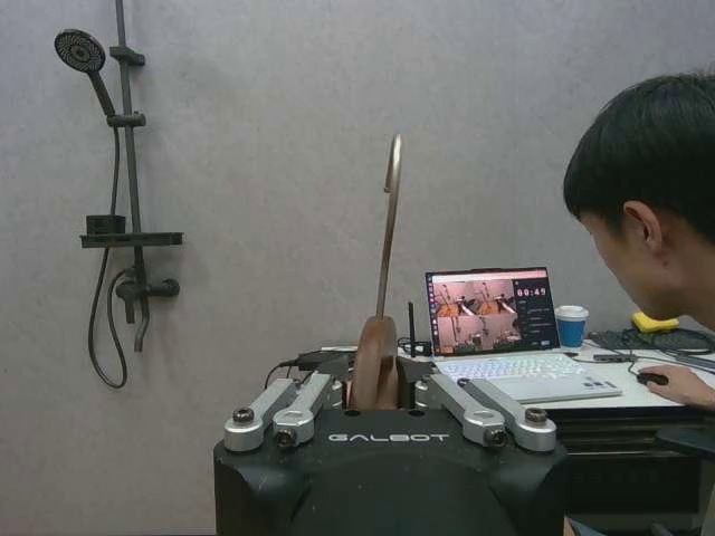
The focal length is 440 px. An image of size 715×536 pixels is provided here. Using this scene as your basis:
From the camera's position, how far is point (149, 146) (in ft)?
4.63

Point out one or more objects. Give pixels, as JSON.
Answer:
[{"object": "metal hook", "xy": [390, 229]}]

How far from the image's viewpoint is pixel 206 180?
4.645 ft

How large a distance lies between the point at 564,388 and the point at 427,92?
0.94 metres

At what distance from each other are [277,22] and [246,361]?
3.588 ft

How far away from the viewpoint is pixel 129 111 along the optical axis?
52.99 inches

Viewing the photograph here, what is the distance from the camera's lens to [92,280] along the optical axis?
4.795ft

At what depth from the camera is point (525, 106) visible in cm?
135.7

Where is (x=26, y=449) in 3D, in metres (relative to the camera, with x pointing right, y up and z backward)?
(-1.159, -0.635, -1.537)

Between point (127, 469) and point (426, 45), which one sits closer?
point (426, 45)

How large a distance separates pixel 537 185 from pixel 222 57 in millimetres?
1075

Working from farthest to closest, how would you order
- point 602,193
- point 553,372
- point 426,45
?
point 426,45 > point 553,372 > point 602,193

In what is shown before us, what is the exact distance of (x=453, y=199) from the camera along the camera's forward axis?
1396 millimetres

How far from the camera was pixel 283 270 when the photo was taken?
1440 mm

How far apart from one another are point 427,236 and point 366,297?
0.28 m

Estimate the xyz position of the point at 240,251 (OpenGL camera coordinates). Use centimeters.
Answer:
(-36.9, 6.2, -143.7)

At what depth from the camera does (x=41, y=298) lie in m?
1.48
